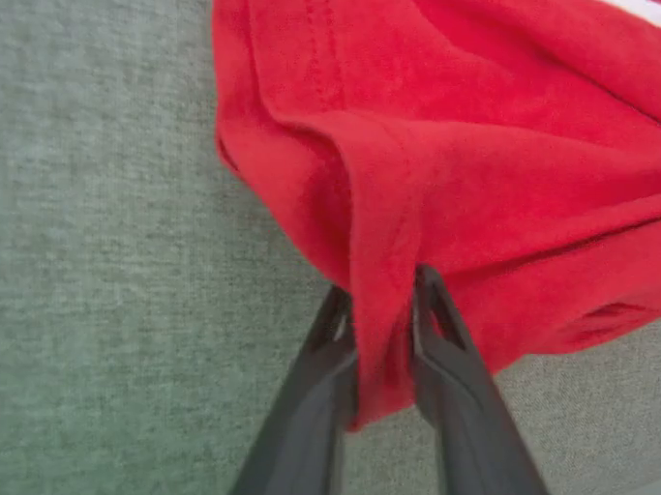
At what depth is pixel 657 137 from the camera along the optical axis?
151 mm

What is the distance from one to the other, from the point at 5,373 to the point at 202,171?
0.052m

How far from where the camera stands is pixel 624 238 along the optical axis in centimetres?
14.4

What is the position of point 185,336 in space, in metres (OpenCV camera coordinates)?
(-0.030, 0.019, 0.109)

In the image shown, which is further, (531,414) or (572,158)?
(531,414)

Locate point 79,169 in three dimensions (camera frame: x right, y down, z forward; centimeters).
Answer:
(-4.8, -1.5, 9.9)

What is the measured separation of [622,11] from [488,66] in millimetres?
56

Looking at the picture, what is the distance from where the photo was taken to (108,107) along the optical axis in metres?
0.100

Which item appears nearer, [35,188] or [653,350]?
[35,188]

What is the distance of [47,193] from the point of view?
0.098m

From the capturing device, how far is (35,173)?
97 millimetres

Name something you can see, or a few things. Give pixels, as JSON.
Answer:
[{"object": "garment", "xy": [525, 115]}]

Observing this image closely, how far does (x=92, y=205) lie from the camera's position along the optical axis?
10.0 cm

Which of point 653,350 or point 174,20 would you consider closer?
point 174,20

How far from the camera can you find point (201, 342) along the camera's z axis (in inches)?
4.34

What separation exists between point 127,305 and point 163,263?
0.010 m

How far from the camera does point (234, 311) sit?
0.367 feet
